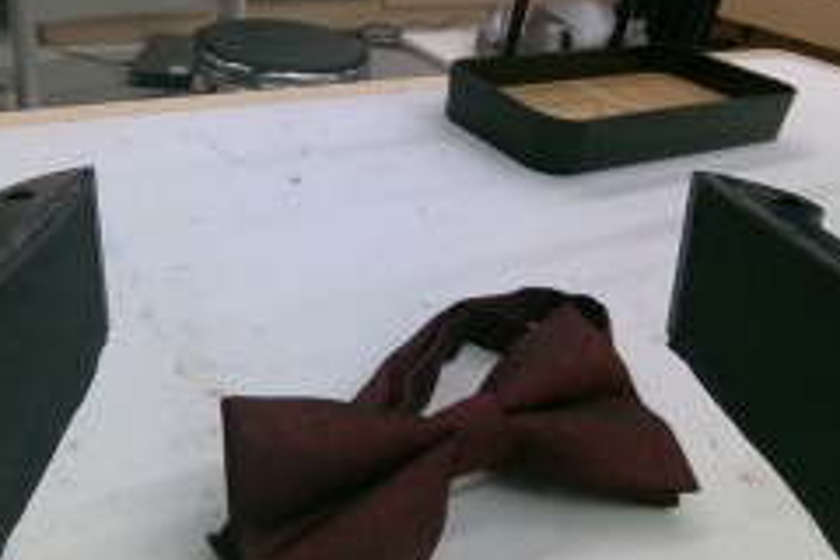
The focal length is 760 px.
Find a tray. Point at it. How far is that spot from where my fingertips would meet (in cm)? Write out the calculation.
Where the fingertips would meet: pixel (380, 228), depth ≈ 11.4 cm
Tray: pixel (607, 120), depth ≈ 37.3 cm
Forward = object depth − fingertip depth = 37.3 − 11.4 = 25.9 cm
Right of the fingertips ≈ 13.4 cm
Down from the fingertips ≈ -3.6 cm
Distance = √(forward² + right² + down²) = √(25.9² + 13.4² + (-3.6)²) = 29.4 cm
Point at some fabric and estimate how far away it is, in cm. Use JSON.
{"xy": [344, 467], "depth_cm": 17.0}
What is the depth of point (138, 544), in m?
0.172
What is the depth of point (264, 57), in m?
1.238
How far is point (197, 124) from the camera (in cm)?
39.6
